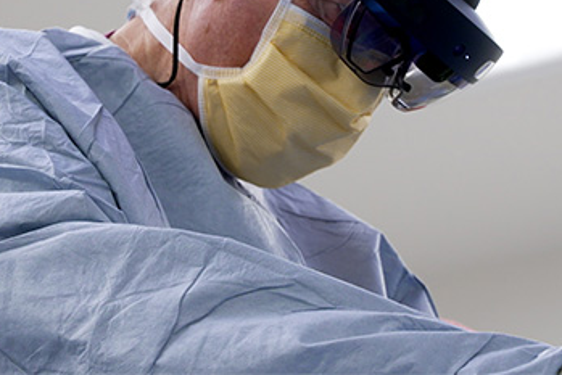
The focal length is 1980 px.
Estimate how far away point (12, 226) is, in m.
1.042
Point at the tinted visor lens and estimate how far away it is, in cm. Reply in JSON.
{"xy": [387, 57], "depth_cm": 129.2}
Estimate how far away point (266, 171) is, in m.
1.337
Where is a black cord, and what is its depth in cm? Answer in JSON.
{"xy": [177, 24], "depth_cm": 134.8}
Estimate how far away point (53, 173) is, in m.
1.091
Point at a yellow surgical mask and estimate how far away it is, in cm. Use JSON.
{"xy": [274, 94], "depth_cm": 131.0}
